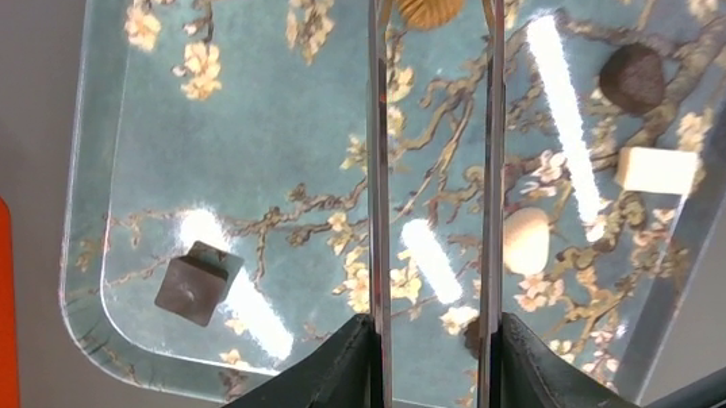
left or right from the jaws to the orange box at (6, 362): Left.
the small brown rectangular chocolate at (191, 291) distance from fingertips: 15.2 centimeters.
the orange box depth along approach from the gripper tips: 4.6 centimeters.
